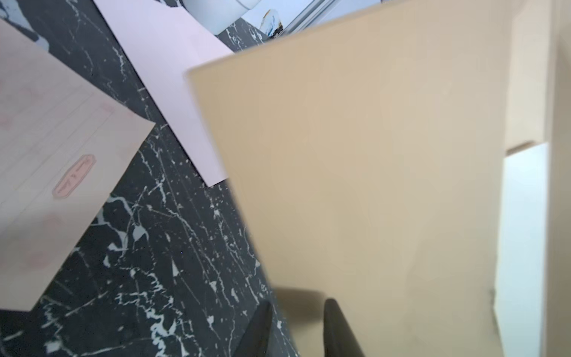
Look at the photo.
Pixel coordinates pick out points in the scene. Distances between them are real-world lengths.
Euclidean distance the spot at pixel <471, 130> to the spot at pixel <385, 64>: 40mm.
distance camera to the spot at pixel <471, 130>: 82mm.
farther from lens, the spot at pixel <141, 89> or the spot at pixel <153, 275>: The spot at pixel <141, 89>.
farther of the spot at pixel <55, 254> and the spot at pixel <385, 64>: The spot at pixel <55, 254>.
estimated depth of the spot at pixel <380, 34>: 67mm.
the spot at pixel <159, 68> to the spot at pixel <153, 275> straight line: 187mm.
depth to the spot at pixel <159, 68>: 254mm.
